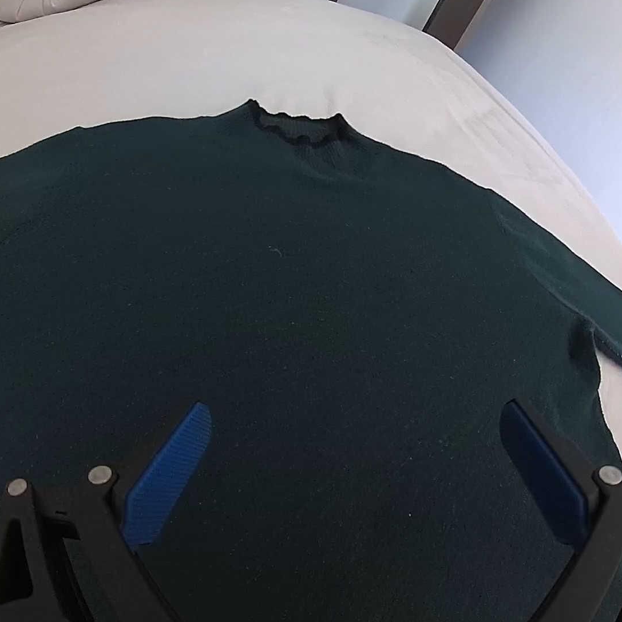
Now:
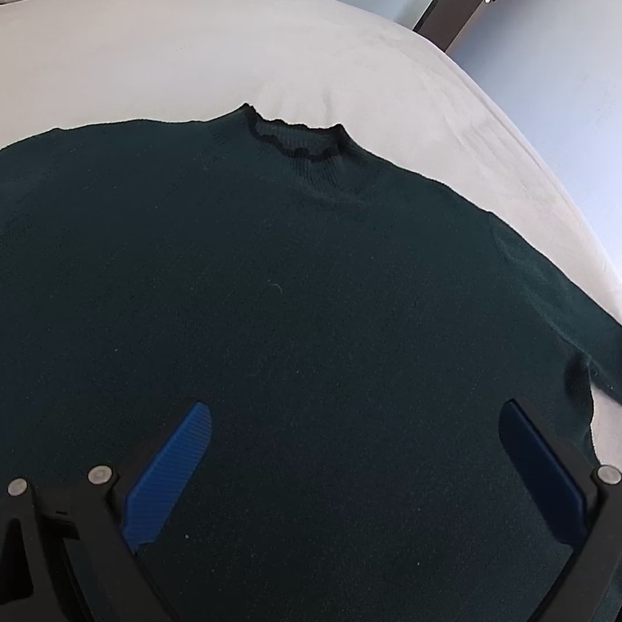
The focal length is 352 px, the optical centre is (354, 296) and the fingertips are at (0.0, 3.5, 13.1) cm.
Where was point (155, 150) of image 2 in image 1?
[167, 142]
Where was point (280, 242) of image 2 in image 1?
[280, 215]
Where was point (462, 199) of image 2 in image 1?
[460, 177]
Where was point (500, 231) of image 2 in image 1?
[500, 206]
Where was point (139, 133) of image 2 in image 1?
[153, 128]
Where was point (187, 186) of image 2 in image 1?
[196, 170]
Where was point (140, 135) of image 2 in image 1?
[154, 130]
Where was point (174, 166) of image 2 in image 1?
[184, 155]
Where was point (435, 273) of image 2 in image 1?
[430, 242]
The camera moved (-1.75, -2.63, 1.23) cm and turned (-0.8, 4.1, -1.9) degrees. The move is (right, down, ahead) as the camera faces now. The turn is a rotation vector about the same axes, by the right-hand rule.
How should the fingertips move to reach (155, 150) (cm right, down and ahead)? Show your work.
Match in image 1: (167, 142)
Lens distortion: too large to triangulate
Estimated depth: about 20.2 cm
Right of the camera: about -14.0 cm
Down from the camera: about -10.2 cm
Offset = (right, down, depth) - fingertips = (-14.0, -10.2, 20.2) - (0.0, 3.5, 13.1) = (-14.0, -13.7, 7.1) cm
Between the fingers? no
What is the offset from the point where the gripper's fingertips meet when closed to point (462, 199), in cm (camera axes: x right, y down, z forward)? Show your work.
Match in image 1: (460, 177)
Lens distortion: too large to triangulate
Estimated depth: about 32.9 cm
Right of the camera: about 10.7 cm
Down from the camera: about -9.7 cm
Offset = (right, down, depth) - fingertips = (10.7, -9.7, 32.9) - (0.0, 3.5, 13.1) = (10.7, -13.2, 19.8) cm
Between the fingers? no
